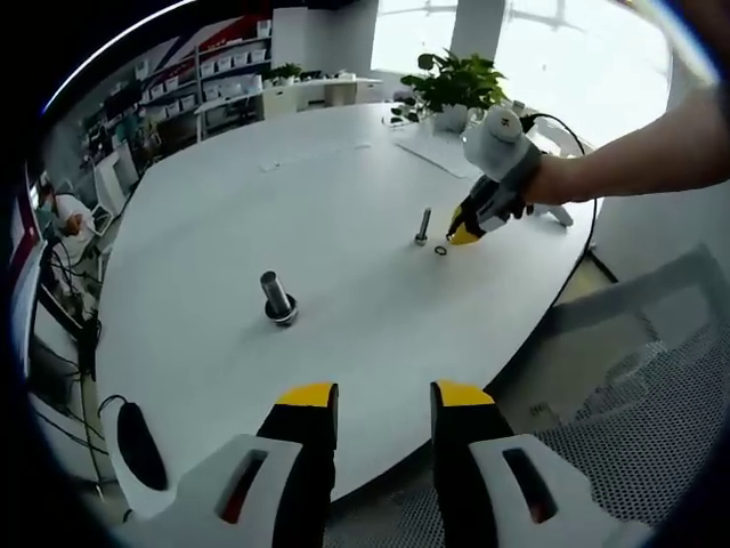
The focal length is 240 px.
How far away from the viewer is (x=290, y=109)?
221.9cm

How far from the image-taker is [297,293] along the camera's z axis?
0.28m

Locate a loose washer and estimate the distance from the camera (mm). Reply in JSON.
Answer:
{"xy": [440, 249], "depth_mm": 352}

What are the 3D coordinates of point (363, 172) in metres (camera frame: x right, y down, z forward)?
(-0.038, -0.227, 0.488)

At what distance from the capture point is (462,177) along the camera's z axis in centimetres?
52.6

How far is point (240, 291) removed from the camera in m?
0.28

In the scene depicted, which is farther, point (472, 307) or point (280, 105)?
point (280, 105)

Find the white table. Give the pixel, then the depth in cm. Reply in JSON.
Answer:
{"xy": [285, 206], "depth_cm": 39.4}

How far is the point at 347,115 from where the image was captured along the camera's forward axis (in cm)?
84.4

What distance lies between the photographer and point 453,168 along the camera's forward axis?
554mm

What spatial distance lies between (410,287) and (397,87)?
4072 mm

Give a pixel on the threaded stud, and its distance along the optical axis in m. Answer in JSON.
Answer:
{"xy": [423, 224], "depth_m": 0.328}

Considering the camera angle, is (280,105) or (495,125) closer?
(495,125)

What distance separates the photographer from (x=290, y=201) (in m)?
0.40

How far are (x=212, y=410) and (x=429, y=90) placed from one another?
3.420 feet

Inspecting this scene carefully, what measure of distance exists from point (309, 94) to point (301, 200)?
5.00 metres

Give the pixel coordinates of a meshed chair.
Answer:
[639,388]

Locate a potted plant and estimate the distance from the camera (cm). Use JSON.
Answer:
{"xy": [456, 80], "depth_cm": 62.0}

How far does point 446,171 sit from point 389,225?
0.917ft

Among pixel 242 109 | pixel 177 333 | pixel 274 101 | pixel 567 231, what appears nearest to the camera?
pixel 177 333

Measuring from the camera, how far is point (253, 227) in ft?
1.16

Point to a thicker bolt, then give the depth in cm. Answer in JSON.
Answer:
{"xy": [275, 299], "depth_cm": 22.5}

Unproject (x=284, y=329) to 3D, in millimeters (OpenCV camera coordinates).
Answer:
(-108, 58, 251)
